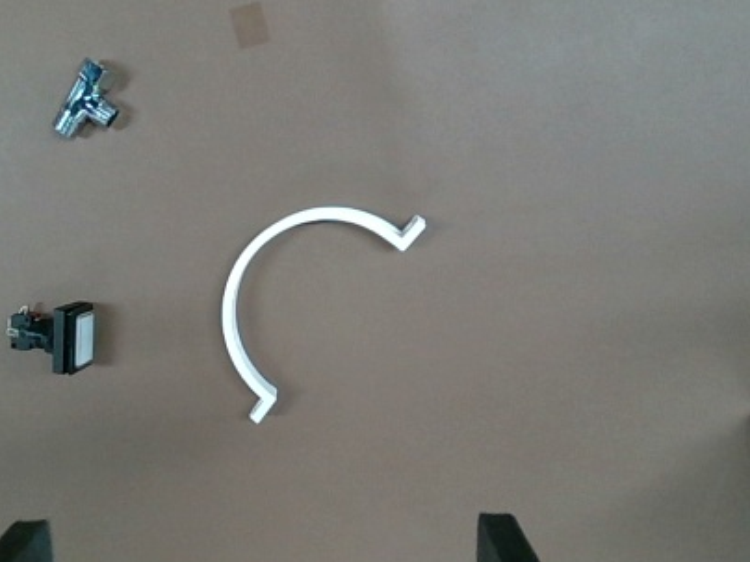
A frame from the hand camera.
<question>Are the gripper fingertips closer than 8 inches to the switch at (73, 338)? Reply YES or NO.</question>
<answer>NO</answer>
